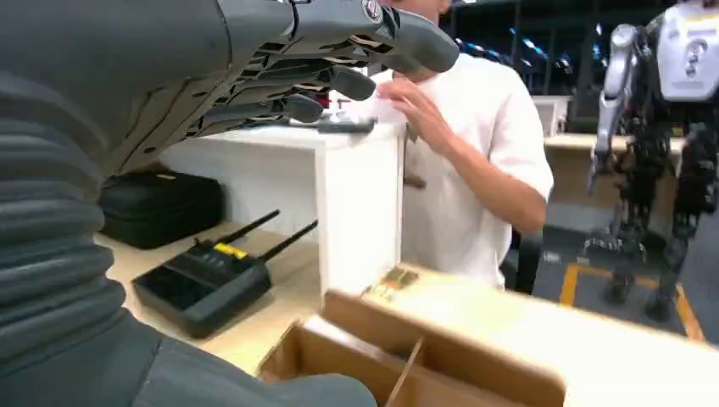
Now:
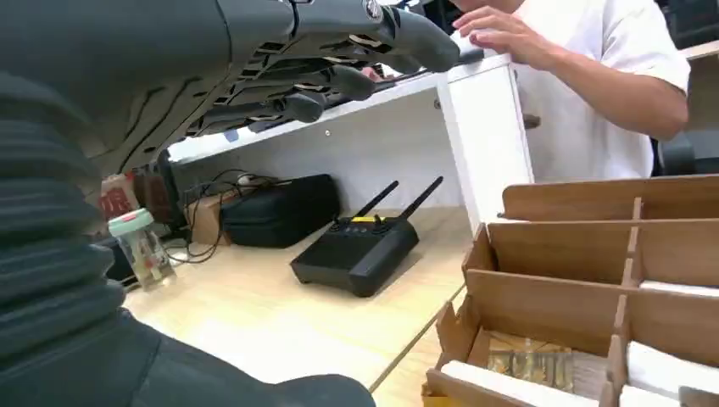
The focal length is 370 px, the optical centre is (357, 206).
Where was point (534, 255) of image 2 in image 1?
[329, 366]
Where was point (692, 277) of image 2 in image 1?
out of view
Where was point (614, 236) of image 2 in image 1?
[388, 374]
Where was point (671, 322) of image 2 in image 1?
out of view
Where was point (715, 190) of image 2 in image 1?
[471, 354]
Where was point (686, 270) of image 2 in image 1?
out of view
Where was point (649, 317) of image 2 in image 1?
out of view
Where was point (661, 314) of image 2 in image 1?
out of view
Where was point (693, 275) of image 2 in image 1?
out of view
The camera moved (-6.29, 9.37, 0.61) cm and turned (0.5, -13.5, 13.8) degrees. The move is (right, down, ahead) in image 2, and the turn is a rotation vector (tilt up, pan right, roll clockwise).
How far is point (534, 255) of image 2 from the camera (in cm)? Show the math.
In image 1: (329, 366)
Lens distortion: small
Corrected for the turn = (329, 366) rotated by (-0.5, 13.5, -13.8) degrees = (457, 365)
Parallax in y = 365 - 255 = 110 px
Pixels from centre = 365 - 206 = 159 px
Depth = (focal length × move down - pixels from centre × move ahead) / parallax = (370 × 9.37 - 159 × 0.61) / 110 = (3466.9 - 96.99) / 110 = 3369.91 / 110 = 30.6 cm
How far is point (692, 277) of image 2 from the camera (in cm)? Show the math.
In image 1: out of view, so can't triangulate
Depth ≈ 24.0 cm
